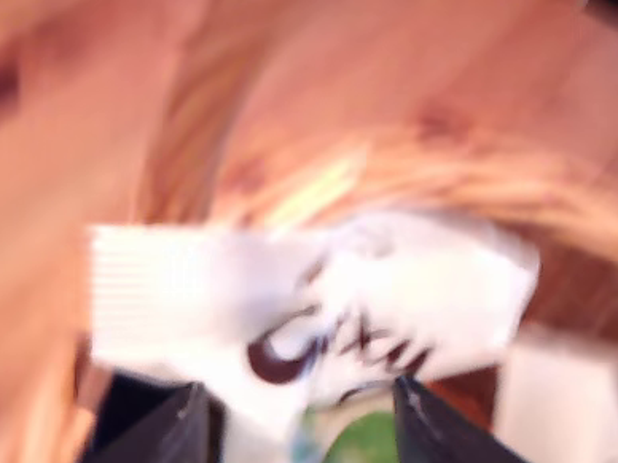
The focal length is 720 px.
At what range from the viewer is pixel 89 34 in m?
0.41

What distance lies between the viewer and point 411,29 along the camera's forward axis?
44.2 cm

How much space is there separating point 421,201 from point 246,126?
0.608 feet

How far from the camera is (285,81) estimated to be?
15.80 inches

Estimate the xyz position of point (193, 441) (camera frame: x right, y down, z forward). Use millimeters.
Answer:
(-19, 34, 115)

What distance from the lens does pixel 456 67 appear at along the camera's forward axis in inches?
16.76

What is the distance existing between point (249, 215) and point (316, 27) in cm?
25.7

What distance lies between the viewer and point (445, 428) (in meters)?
0.11

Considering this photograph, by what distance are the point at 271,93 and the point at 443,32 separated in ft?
0.40

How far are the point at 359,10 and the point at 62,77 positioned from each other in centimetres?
18.2

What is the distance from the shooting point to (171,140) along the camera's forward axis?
14.46 inches

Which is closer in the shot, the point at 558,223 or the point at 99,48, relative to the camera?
the point at 558,223

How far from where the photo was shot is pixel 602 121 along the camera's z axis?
0.41m

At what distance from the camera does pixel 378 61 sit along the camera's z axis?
0.42 m

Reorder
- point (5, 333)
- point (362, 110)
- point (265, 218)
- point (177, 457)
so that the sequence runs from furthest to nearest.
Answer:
point (362, 110), point (5, 333), point (265, 218), point (177, 457)

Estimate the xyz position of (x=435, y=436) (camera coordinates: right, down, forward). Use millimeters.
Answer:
(18, 30, 105)

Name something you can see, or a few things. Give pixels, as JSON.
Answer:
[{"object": "blurred Galaxy bag", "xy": [312, 298]}]

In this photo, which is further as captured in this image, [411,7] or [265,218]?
[411,7]
